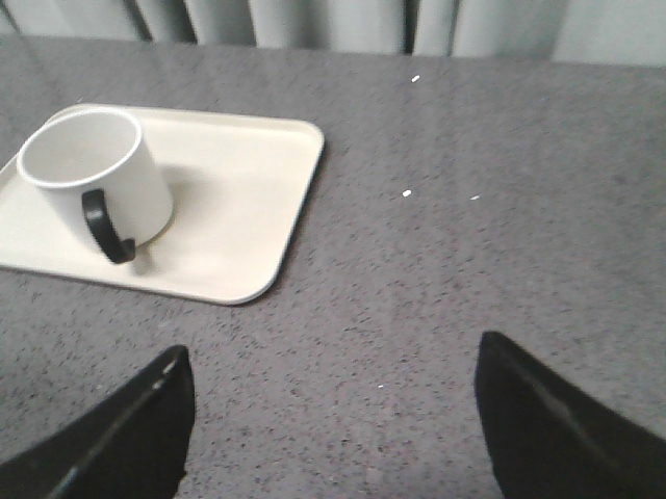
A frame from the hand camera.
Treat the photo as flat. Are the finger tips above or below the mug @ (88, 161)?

below

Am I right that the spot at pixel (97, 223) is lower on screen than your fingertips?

no

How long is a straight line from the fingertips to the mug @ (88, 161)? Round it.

40 centimeters

